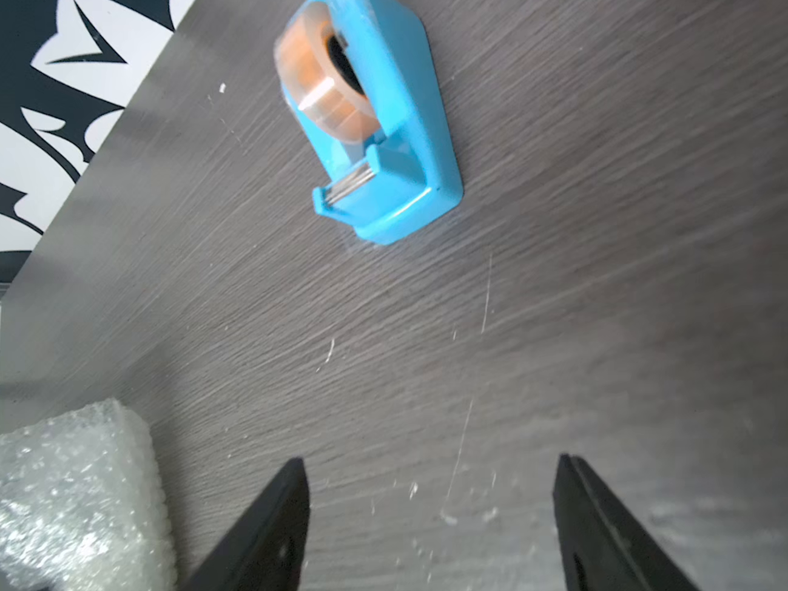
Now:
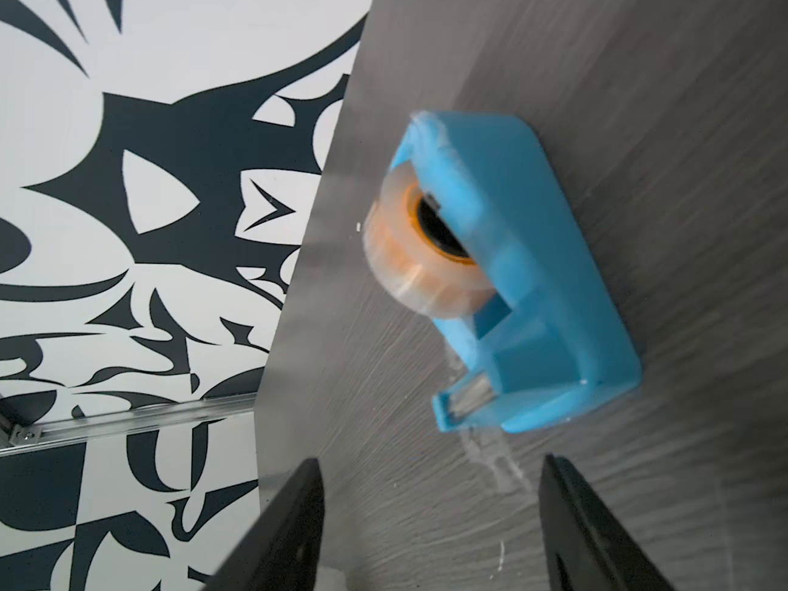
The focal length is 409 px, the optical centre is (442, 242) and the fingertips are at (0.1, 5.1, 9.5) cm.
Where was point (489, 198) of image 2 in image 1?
[388, 48]
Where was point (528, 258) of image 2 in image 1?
[407, 99]
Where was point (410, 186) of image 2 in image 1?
[324, 22]
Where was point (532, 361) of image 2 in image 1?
[399, 162]
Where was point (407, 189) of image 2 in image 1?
[321, 23]
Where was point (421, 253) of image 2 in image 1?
[331, 71]
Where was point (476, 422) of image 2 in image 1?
[345, 215]
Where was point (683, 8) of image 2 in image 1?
out of view
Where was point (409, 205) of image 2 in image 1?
[322, 35]
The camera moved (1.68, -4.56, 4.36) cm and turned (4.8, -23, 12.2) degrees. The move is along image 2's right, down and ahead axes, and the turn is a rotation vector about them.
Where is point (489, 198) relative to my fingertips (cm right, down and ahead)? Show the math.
Match in image 1: (388, 48)
Lens distortion: small, but non-square pixels can throw off triangulation
Estimated depth ~ 11.9 cm
Right of the camera = (x - centre x) * depth / focal length = (489 - 442) * 11.9 / 409 = 1.4 cm
Down from the camera = (y - centre y) * depth / focal length = (198 - 242) * 11.9 / 409 = -1.3 cm
Offset = (right, down, depth) - fingertips = (1.4, -1.3, 11.9) - (0.1, 5.1, 9.5) = (1.3, -6.4, 2.4) cm
Between the fingers? no
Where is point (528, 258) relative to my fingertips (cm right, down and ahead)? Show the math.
Match in image 1: (407, 99)
Lens distortion: small, but non-square pixels can throw off triangulation
Estimated depth ~ 11.4 cm
Right of the camera = (x - centre x) * depth / focal length = (528 - 442) * 11.4 / 409 = 2.4 cm
Down from the camera = (y - centre y) * depth / focal length = (258 - 242) * 11.4 / 409 = 0.4 cm
Offset = (right, down, depth) - fingertips = (2.4, 0.4, 11.4) - (0.1, 5.1, 9.5) = (2.3, -4.7, 1.9) cm
Between the fingers? no
